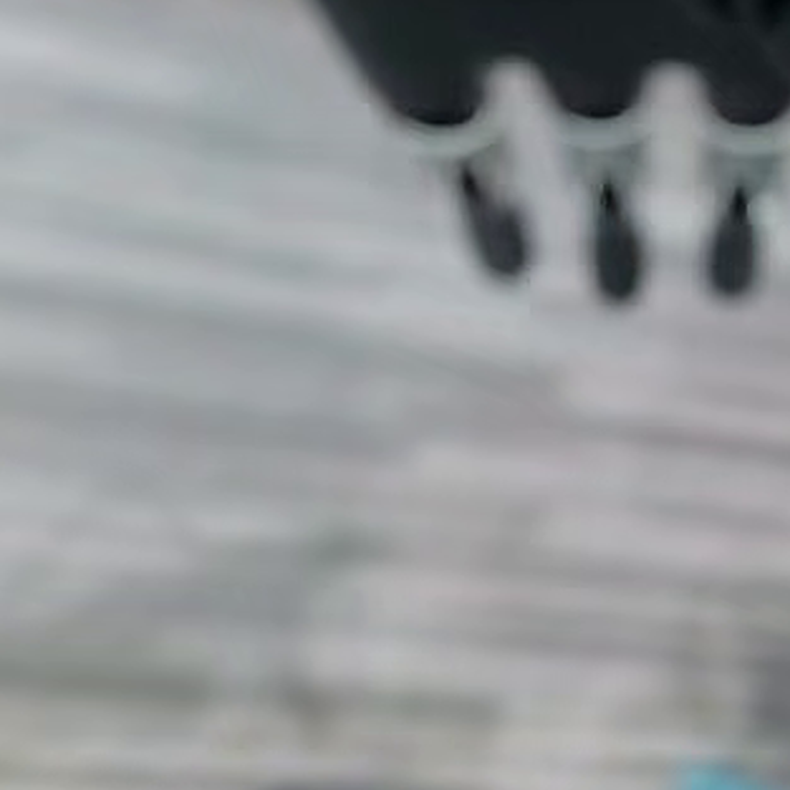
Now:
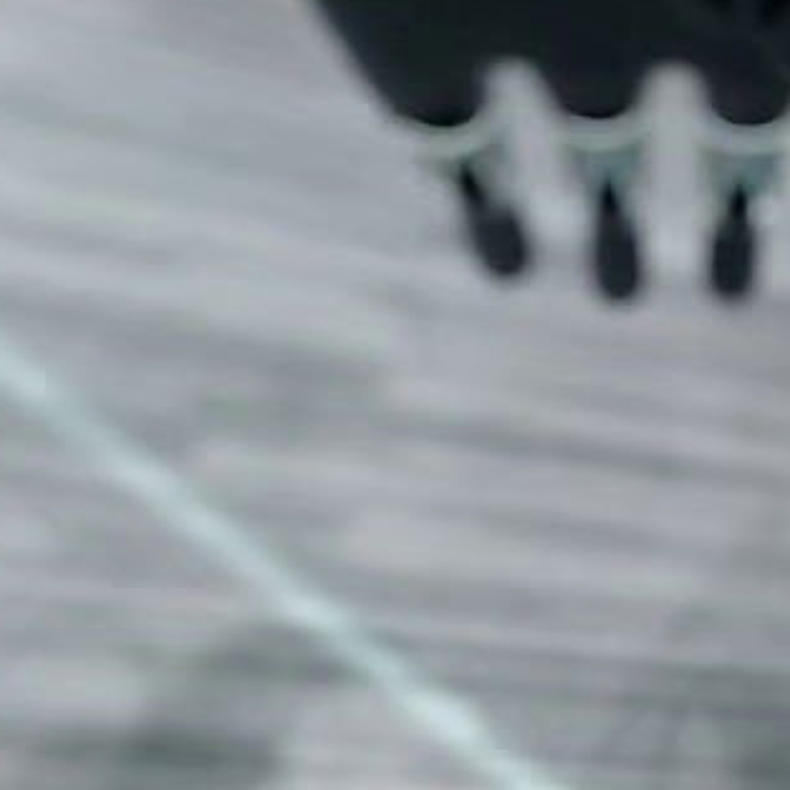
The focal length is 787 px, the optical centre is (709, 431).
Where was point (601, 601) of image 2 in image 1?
[752, 581]
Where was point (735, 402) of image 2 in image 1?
out of view
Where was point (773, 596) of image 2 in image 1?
out of view
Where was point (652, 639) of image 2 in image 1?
out of view
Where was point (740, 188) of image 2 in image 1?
on the gripper
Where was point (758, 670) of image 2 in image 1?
out of view
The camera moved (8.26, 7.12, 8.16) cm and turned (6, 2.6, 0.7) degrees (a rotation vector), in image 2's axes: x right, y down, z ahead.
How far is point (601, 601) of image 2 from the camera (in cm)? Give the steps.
In image 1: (752, 581)
Lens distortion: small
Corrected for the turn = (752, 581) rotated by (-6, -2.6, -0.7) degrees = (719, 668)
Disparity in x = 719 - 601 = 118 px
Pixels from centre = 719 - 709 = 10 px
Depth = (focal length · move right - pixels from centre · move ahead) / disparity = (787 · 8.26 - 10 · 8.16) / 118 = (6500.62 - 81.6) / 118 = 6419.02 / 118 = 54.4 cm
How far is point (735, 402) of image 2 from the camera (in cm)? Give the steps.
In image 1: out of view, so can't triangulate
Depth by eye ≈ 63.6 cm
